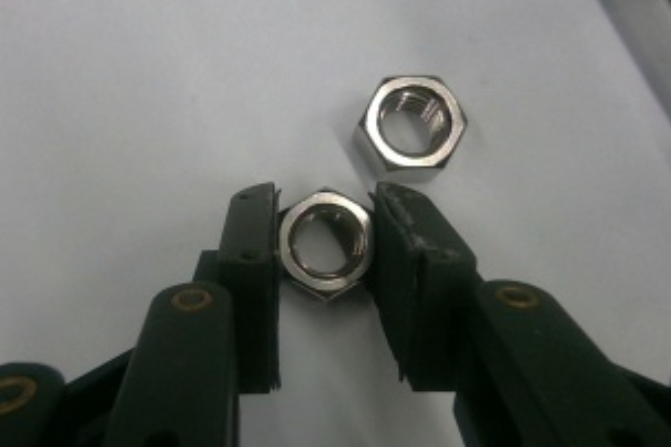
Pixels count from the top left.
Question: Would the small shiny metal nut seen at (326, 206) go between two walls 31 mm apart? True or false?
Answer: True.

